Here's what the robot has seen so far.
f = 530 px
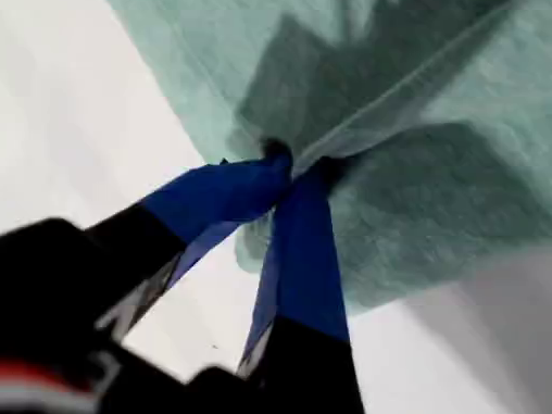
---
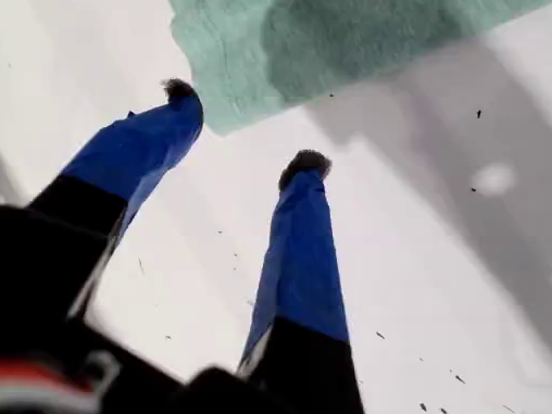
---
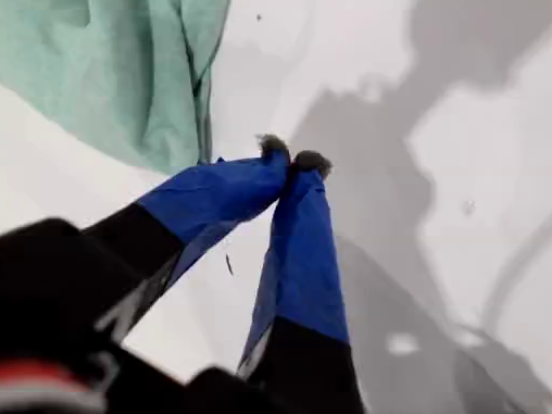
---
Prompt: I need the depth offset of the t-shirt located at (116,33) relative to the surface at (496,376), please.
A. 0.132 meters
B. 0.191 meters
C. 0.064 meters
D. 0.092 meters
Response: C

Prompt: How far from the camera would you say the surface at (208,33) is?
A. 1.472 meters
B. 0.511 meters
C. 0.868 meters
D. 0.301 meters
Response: D

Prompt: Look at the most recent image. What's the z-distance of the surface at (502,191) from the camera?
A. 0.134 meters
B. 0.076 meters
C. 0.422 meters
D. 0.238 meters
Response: D

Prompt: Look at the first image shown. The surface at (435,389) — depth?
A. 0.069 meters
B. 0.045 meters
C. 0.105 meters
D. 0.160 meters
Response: D

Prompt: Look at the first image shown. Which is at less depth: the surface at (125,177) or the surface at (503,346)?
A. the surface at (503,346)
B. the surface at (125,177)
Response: A

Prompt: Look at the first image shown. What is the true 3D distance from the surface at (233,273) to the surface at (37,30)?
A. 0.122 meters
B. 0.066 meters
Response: A

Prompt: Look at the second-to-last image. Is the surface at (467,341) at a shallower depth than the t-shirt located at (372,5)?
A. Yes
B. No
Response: B

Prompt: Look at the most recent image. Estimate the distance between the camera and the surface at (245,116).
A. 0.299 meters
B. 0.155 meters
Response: A

